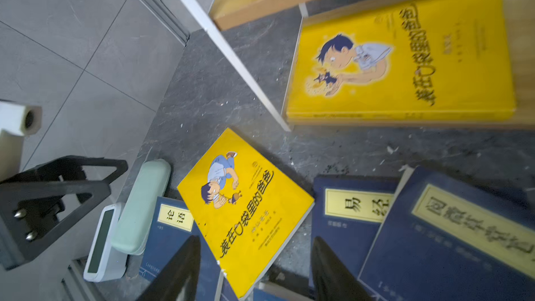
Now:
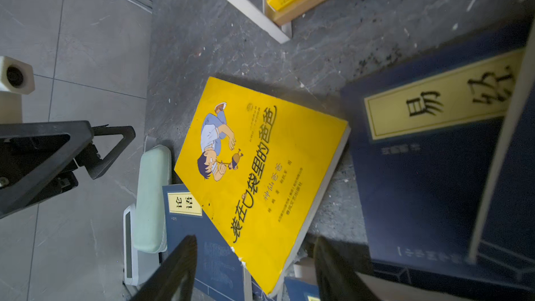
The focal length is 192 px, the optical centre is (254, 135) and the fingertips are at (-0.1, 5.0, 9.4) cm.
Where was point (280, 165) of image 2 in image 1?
[268, 212]
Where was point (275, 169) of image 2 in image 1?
[263, 213]
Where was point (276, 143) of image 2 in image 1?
[268, 196]
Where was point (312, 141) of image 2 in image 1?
[291, 203]
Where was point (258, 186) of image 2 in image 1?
[249, 221]
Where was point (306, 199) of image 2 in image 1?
[279, 239]
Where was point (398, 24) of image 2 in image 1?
[351, 154]
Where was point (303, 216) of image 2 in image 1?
[275, 250]
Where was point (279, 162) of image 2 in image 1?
[267, 210]
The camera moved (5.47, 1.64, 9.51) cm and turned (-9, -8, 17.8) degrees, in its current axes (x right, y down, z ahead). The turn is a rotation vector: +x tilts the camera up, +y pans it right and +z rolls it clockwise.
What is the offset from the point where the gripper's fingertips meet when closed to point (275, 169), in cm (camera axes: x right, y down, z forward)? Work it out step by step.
Match in image 1: (263, 213)
Lens distortion: small
Without the rotation = (263, 213) rotated by (9, 8, -17.8) degrees = (307, 171)
Parallax in x = 307 - 275 = 32 px
Pixels from centre = 307 - 254 = 53 px
Depth = (focal length * move right - pixels from centre * move ahead) / parallax = (192 * 5.47 - 53 * 9.51) / 32 = (1050.24 - 504.03) / 32 = 546.21 / 32 = 17.1 cm
Right of the camera: about 1.9 cm
Down from the camera: about 2.8 cm
Offset = (right, down, depth) - fingertips = (1.9, 2.8, 17.1) - (-0.1, 5.0, 9.4) = (2.0, -2.2, 7.7) cm
Would the fingertips close on that exact spot? no
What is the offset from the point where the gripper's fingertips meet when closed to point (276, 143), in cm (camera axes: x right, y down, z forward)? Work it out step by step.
Match in image 1: (268, 196)
Lens distortion: small
Without the rotation = (268, 196) rotated by (9, 8, -17.8) degrees = (307, 155)
Parallax in x = 307 - 276 = 31 px
Pixels from centre = 307 - 254 = 53 px
Depth = (focal length * move right - pixels from centre * move ahead) / parallax = (192 * 5.47 - 53 * 9.51) / 31 = (1050.24 - 504.03) / 31 = 546.21 / 31 = 17.6 cm
Right of the camera = (x - centre x) * depth / focal length = (276 - 254) * 17.6 / 192 = 2.0 cm
Down from the camera = (y - centre y) * depth / focal length = (143 - 135) * 17.6 / 192 = 0.7 cm
Offset = (right, down, depth) - fingertips = (2.0, 0.7, 17.6) - (-0.1, 5.0, 9.4) = (2.1, -4.3, 8.2) cm
Would the fingertips close on that exact spot? no
